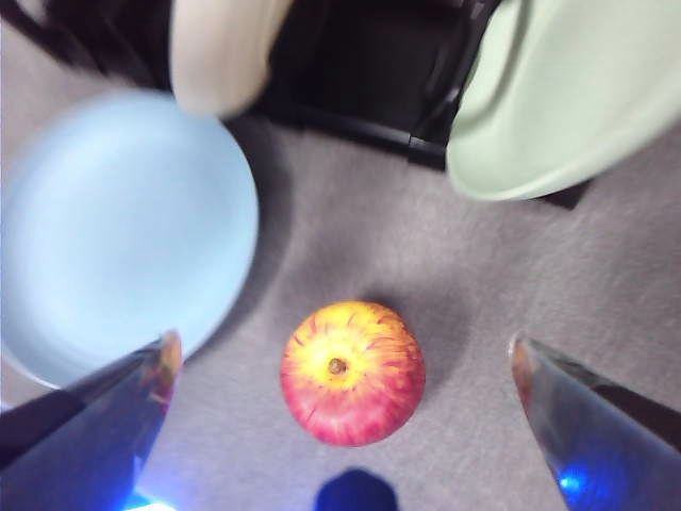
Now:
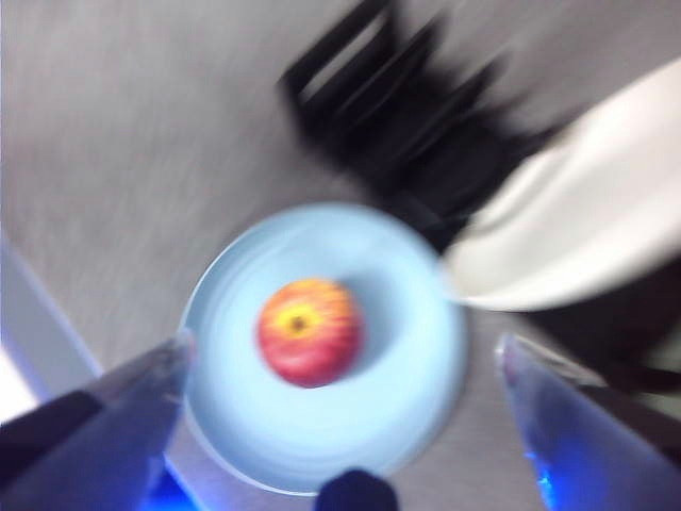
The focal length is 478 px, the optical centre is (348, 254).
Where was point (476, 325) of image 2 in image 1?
[278, 165]
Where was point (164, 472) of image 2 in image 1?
on the gripper
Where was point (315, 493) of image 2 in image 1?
hidden
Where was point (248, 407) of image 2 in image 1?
[76, 334]
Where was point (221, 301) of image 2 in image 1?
[21, 245]
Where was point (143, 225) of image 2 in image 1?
out of view
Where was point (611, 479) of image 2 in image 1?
on the gripper
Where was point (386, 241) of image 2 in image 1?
[160, 117]
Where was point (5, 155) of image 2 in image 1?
out of view
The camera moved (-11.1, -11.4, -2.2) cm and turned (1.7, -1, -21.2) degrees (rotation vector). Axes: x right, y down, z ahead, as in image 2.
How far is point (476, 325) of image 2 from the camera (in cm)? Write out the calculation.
Match in image 1: (278, 165)
Lens distortion: small
Without the rotation = (278, 165) rotated by (-1.7, 1, 21.2) degrees = (321, 162)
Disparity in y = 162 - 325 = -163 px
Pixels from centre = 162 - 254 = -92 px
Depth = (focal length × move down - pixels from centre × move ahead) / disparity = (478 × (-11.4) - (-92) × (-2.2)) / (-163) = (-5449.2 - 202.4) / (-163) = -5651.6 / (-163) = 34.7 cm
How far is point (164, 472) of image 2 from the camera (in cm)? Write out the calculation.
Match in image 1: it moves with the camera, so can't triangulate
Depth by eye ≈ 9.0 cm
